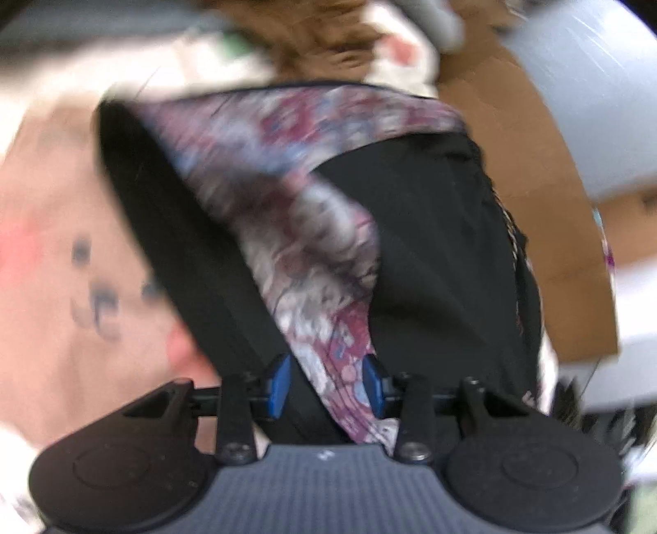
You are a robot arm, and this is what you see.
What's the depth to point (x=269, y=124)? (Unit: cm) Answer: 18.0 cm
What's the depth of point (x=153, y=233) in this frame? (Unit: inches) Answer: 5.3 in
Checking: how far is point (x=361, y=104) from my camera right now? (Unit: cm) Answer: 23.6 cm
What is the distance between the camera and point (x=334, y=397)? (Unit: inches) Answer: 7.2 in
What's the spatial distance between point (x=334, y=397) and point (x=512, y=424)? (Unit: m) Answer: 0.132 m
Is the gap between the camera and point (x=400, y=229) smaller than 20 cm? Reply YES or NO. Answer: NO
